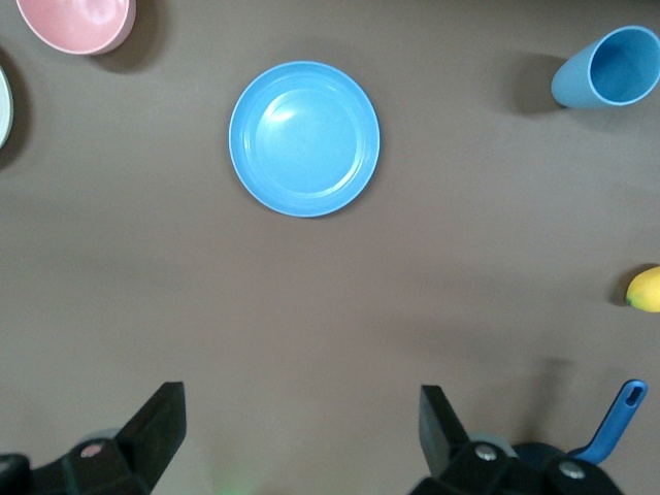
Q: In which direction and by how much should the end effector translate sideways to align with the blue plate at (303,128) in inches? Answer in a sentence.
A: I'd say 1.0 inches left.
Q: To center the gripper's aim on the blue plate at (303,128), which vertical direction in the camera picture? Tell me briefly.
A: Should be up.
